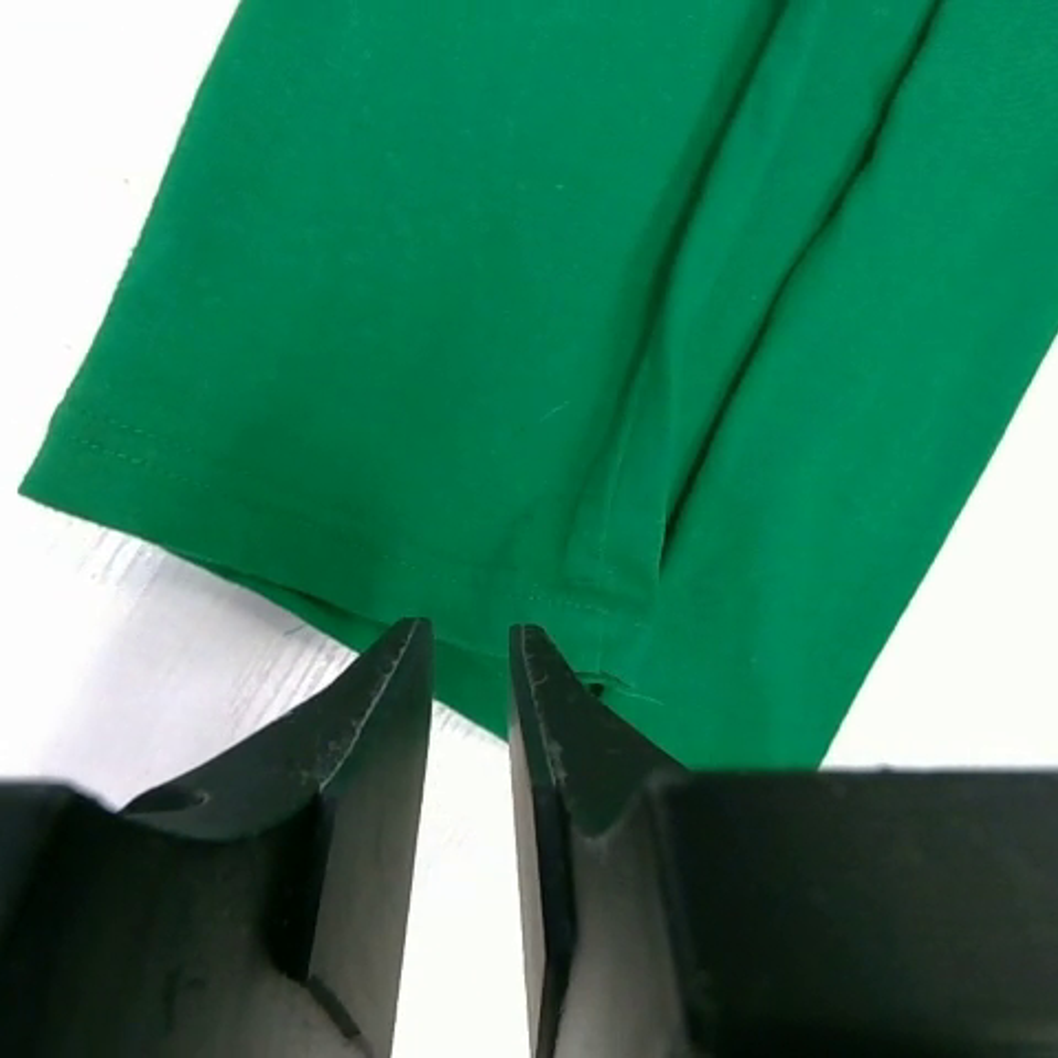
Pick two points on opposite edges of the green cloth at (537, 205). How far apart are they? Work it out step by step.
Actual span ≈ 22.3 cm
Endpoints: (220, 46), (996, 436)
Apparent span = √((996 − 220)² + (436 − 46)²) = 868 px
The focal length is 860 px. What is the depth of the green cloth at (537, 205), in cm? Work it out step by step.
Depth = focal length × actual span ÷ apparent span = 860 × 22.3 ÷ 868 = 22.1 cm
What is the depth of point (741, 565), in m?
0.23
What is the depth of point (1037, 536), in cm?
26.2
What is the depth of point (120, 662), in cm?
19.5
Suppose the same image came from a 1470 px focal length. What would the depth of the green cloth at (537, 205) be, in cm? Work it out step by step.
Depth = focal length × actual span ÷ apparent span = 1470 × 22.3 ÷ 868 = 37.8 cm
